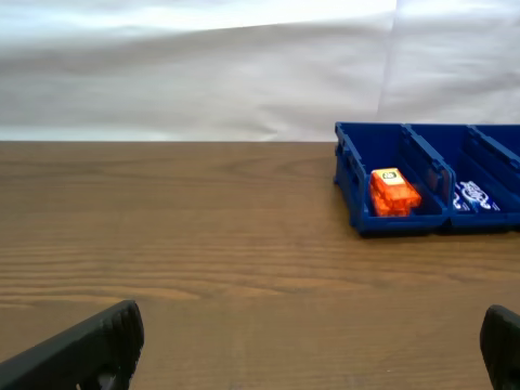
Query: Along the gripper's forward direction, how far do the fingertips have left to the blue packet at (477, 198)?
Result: 12.1 inches.
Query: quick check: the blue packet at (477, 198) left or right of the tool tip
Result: Right.
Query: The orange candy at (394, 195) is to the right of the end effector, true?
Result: Yes.
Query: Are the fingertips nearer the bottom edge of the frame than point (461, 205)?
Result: Yes.
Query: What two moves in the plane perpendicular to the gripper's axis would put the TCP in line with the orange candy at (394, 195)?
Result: Right 3.3 inches and down 4.1 inches.
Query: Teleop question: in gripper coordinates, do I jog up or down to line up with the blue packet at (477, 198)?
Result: Down.
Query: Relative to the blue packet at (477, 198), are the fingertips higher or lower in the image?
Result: Lower.
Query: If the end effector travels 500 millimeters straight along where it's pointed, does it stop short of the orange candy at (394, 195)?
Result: No.
